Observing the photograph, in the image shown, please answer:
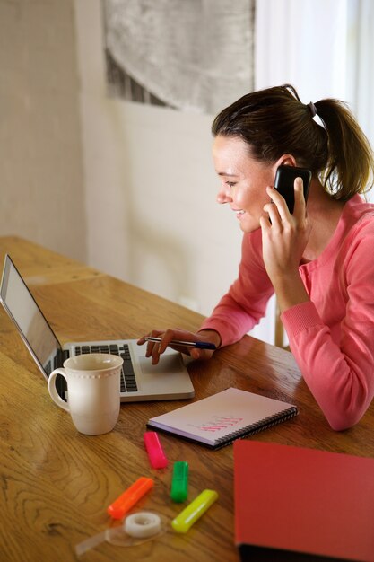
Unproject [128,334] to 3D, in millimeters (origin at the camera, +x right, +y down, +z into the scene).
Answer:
(-122, 112, 1534)

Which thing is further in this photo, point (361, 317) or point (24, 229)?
point (24, 229)

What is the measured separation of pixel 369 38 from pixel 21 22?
187cm

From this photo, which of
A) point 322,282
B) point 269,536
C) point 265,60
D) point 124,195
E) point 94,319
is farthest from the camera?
point 124,195

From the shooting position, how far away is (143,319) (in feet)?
5.37

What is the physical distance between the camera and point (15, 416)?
3.77ft

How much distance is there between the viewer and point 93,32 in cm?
343

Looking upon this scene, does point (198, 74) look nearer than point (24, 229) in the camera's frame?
Yes

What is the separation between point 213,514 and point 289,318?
1.36 feet

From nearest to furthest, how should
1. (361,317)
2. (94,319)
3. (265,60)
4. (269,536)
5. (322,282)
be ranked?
1. (269,536)
2. (361,317)
3. (322,282)
4. (94,319)
5. (265,60)

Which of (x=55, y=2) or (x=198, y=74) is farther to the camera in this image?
(x=55, y=2)

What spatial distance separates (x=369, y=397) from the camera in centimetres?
112

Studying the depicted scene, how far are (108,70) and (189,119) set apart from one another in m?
0.68

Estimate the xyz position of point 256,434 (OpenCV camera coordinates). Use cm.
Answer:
(10, 22, 106)

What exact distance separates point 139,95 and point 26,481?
247 cm

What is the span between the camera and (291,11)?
2.28m

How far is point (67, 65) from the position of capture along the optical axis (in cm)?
358

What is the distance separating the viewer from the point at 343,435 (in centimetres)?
107

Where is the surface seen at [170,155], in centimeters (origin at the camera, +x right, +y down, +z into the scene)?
(-7, -52, 307)

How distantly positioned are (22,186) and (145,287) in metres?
0.80

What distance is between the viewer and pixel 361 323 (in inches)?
46.1

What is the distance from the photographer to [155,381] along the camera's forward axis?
1250 mm

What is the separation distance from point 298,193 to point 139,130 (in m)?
2.11
